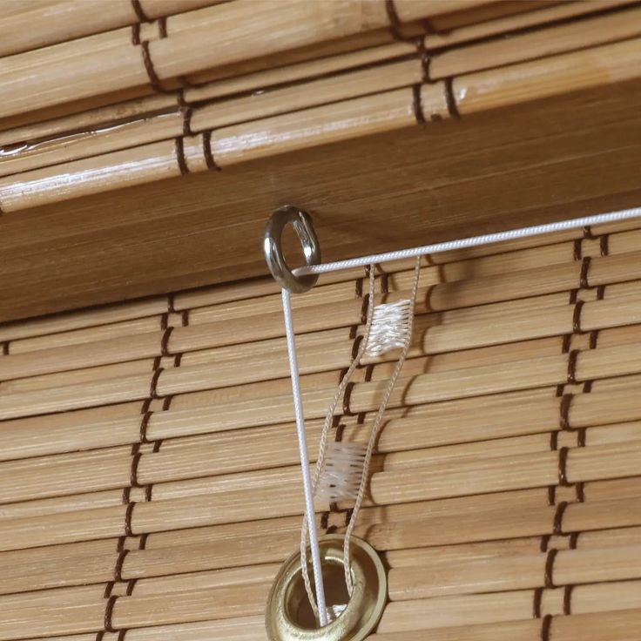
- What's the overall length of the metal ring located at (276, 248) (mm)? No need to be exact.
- 16 mm
